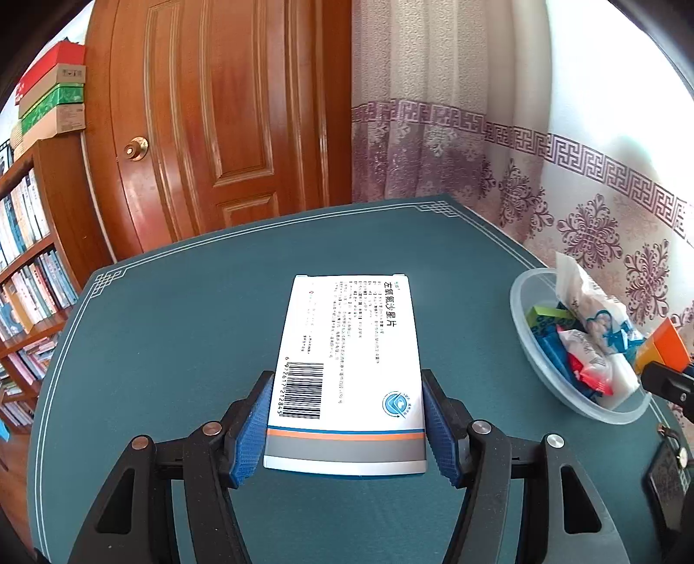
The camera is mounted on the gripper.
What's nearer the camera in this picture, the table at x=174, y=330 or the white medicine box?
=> The white medicine box
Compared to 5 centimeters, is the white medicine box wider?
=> Yes
